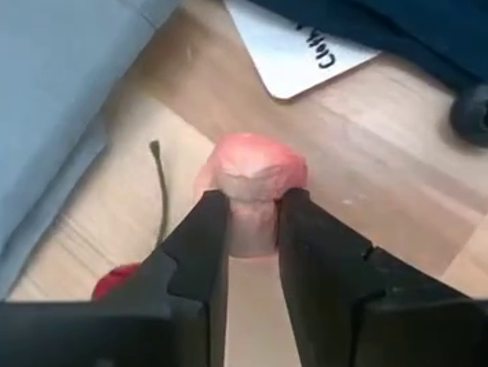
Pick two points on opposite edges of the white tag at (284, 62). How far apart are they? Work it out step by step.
Physical size ≈ 2.2 cm
Edges: (272, 96), (299, 25)
Size in pixels = √((299 − 272)² + (96 − 25)²) = 76 px
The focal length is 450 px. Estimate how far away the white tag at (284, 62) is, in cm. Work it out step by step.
Distance = focal length × physical size / size in pixels = 450 × 2.2 / 76 = 13.0 cm
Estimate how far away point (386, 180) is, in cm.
11.5
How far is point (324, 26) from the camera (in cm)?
12.2
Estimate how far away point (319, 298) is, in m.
0.072
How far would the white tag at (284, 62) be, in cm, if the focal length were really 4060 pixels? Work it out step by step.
Distance = focal length × physical size / size in pixels = 4060 × 2.2 / 76 = 117.5 cm
